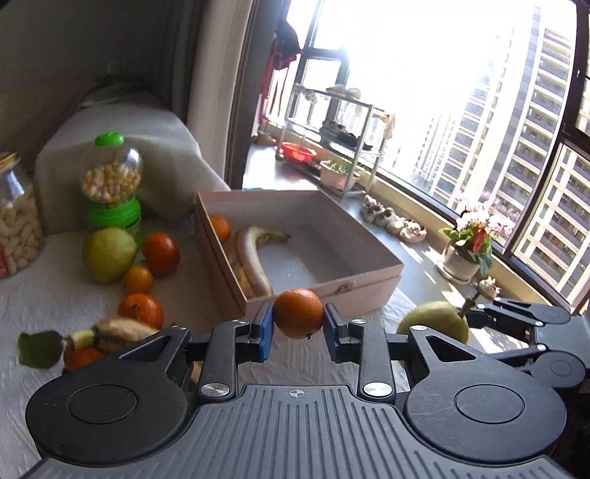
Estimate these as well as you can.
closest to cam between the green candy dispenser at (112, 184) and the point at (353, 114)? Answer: the green candy dispenser at (112, 184)
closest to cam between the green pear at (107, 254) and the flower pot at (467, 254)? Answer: the green pear
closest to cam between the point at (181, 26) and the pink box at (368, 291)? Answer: the pink box at (368, 291)
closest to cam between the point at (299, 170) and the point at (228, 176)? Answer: the point at (228, 176)
